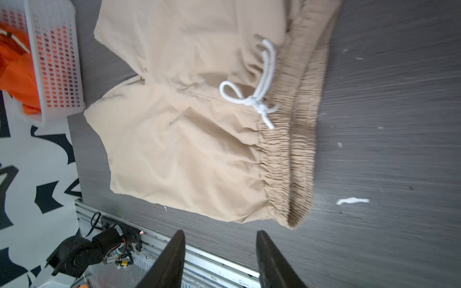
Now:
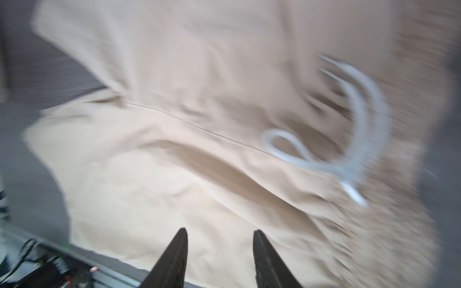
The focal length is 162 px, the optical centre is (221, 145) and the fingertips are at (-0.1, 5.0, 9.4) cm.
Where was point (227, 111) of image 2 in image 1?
[204, 79]
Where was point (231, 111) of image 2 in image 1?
[205, 78]
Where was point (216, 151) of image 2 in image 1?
[196, 106]
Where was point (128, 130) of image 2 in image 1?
[149, 102]
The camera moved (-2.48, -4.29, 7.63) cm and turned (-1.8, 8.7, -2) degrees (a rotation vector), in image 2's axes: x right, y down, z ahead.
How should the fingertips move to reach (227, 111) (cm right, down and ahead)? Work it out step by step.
In image 1: (204, 79)
Lens distortion: small, but non-square pixels can throw off triangulation
Estimated depth ~ 19.1 cm
Right of the camera ~ 0.8 cm
Down from the camera ~ -3.8 cm
From the fingertips = (right, down, depth) - fingertips = (0.8, -3.8, 19.1) - (-0.1, 5.0, 9.4) = (0.9, -8.8, 9.7) cm
Between the fingers? no
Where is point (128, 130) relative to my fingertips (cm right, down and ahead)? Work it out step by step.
In image 1: (149, 102)
Lens distortion: small, but non-square pixels can throw off triangulation
Estimated depth ~ 24.7 cm
Right of the camera ~ -14.0 cm
Down from the camera ~ -2.2 cm
From the fingertips = (right, down, depth) - fingertips = (-14.0, -2.2, 24.7) - (-0.1, 5.0, 9.4) = (-13.9, -7.2, 15.3) cm
Between the fingers? no
